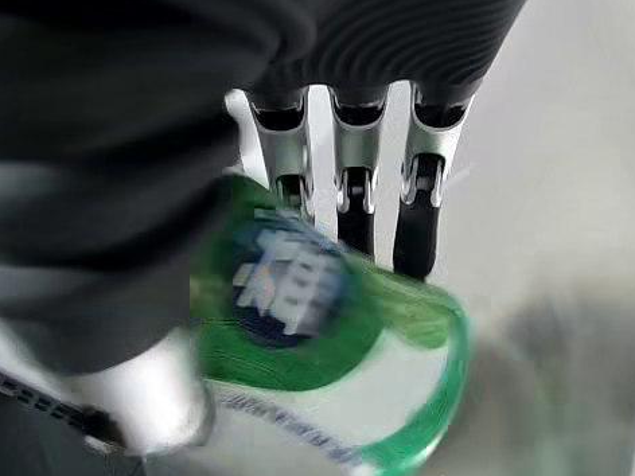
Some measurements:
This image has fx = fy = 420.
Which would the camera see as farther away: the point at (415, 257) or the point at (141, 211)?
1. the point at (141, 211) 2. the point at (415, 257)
2. the point at (415, 257)

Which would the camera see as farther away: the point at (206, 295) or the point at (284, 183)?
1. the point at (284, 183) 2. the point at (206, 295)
1. the point at (284, 183)

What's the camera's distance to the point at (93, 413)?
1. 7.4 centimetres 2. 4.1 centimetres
1. 7.4 centimetres

